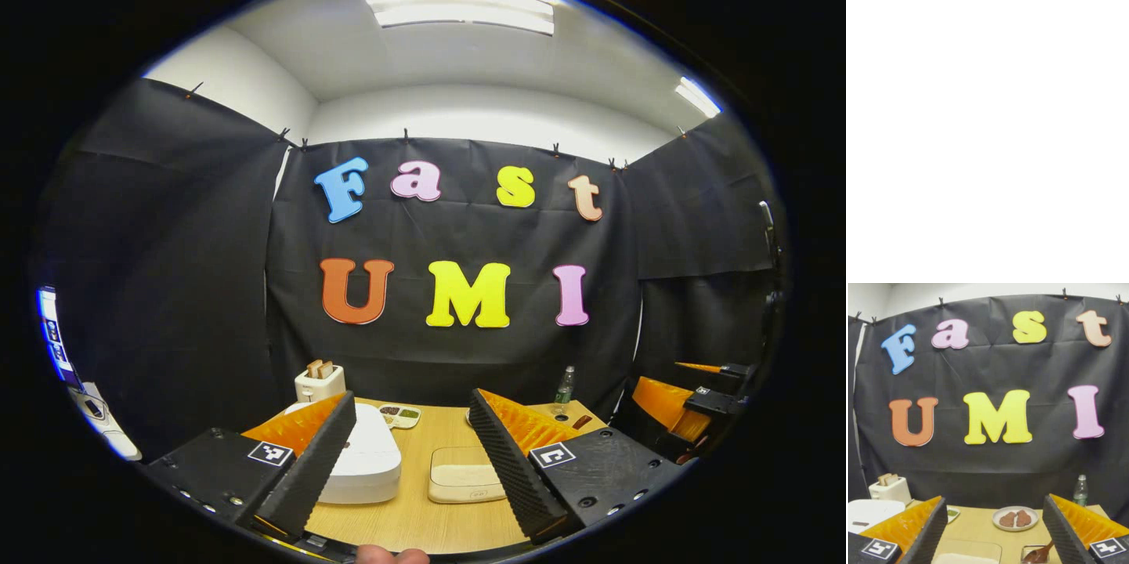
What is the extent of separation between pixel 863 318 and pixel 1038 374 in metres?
1.33

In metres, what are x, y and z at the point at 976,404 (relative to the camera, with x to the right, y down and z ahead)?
(-0.063, -0.115, 1.029)

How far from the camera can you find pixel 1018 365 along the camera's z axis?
40.03 inches

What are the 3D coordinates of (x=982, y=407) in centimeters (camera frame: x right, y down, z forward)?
(-3.1, -9.6, 102.4)

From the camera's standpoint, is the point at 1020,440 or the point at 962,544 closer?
the point at 962,544

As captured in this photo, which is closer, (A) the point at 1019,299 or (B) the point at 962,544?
(B) the point at 962,544

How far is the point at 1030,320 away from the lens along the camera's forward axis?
1.01 meters

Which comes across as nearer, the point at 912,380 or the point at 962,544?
the point at 962,544

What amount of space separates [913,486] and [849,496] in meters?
0.44

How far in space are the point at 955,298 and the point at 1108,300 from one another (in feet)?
3.83

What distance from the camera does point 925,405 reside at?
1033 mm

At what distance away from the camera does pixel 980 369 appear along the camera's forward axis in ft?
3.39

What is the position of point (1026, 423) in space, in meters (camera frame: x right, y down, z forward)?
(0.194, 0.002, 0.978)

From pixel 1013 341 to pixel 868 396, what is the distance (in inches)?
36.90

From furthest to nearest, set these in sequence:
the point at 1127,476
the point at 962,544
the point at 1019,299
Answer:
the point at 1019,299
the point at 1127,476
the point at 962,544

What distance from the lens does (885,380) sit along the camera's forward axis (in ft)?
3.44

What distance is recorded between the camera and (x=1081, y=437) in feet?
2.96

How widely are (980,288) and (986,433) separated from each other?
4.195 feet

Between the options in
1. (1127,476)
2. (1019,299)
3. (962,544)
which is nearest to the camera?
(962,544)

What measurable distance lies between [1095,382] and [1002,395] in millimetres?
515

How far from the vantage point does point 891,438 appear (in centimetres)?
104.2

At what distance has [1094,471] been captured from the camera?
34.23 inches

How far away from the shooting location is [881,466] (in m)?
1.05
